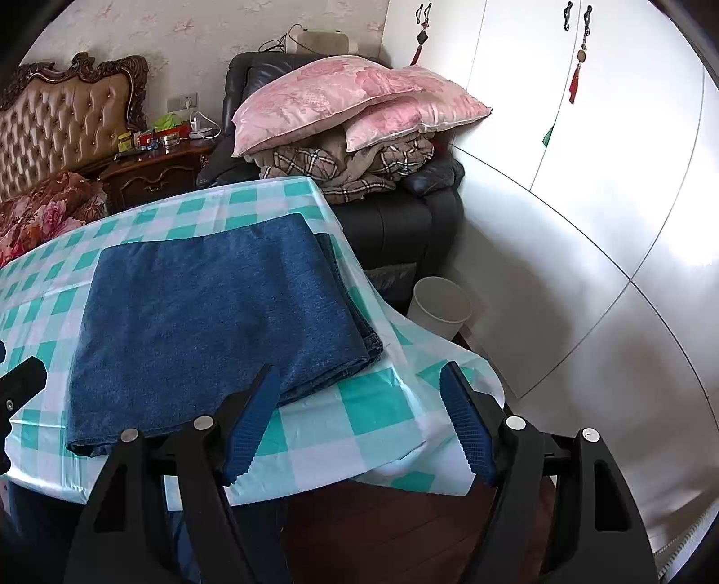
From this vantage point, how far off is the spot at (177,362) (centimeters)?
20 cm
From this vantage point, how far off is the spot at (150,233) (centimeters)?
38 cm
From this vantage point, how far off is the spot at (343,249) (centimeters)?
38 cm
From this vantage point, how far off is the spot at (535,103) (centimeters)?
52 cm
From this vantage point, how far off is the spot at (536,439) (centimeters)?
6 cm
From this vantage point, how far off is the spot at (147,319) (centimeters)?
22 cm
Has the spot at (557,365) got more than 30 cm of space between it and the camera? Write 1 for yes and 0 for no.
1
